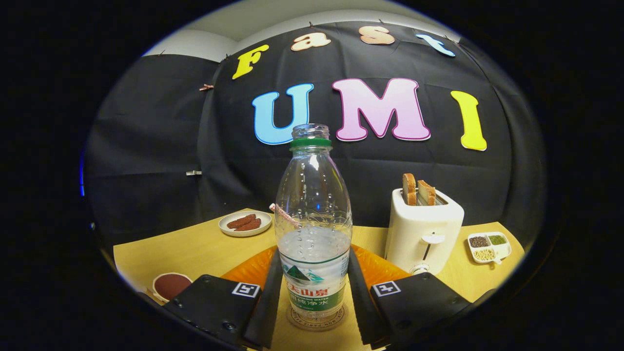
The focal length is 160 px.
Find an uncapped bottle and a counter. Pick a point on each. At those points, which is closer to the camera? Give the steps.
Uncapped bottle: pixel (313, 229), depth ≈ 10.0 cm
Counter: pixel (195, 248), depth ≈ 33.0 cm
Depths: 10.0 < 33.0
Closer: uncapped bottle
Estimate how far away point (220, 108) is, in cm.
77.2
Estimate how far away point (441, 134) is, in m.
0.391
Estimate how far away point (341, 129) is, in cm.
52.5
